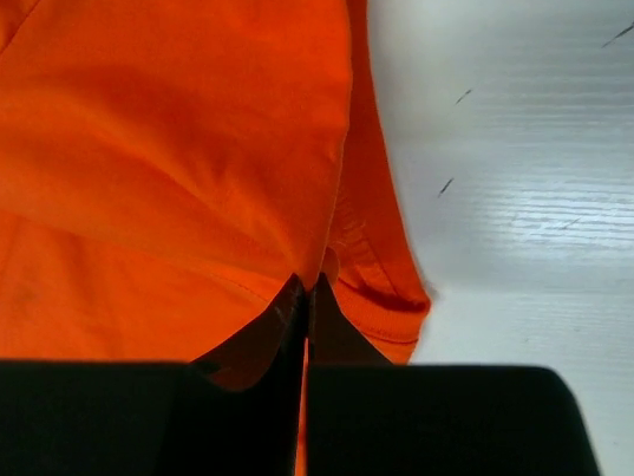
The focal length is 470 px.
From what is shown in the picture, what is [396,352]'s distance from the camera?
0.223 meters

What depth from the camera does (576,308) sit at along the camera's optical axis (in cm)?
20.3

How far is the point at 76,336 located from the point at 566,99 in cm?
27.2

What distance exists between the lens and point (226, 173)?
0.190 meters

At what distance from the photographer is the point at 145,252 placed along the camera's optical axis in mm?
223

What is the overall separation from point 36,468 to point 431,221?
179 mm

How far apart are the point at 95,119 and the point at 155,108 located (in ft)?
0.092

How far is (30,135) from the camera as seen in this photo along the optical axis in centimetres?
20.5

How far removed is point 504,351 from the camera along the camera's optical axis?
0.730 ft

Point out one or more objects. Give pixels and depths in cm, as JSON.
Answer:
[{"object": "orange cloth", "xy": [165, 143], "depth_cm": 19.2}]

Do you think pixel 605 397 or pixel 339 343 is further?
pixel 605 397

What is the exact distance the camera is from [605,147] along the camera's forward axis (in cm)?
16.6

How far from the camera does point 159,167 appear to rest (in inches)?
7.77

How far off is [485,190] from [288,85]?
8.8cm

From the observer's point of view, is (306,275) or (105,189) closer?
(306,275)

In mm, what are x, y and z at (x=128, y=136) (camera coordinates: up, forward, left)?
(43, 194, 79)

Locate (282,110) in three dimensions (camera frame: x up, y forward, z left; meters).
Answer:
(0.050, 0.180, 0.013)

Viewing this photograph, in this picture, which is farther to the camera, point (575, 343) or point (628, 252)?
point (575, 343)
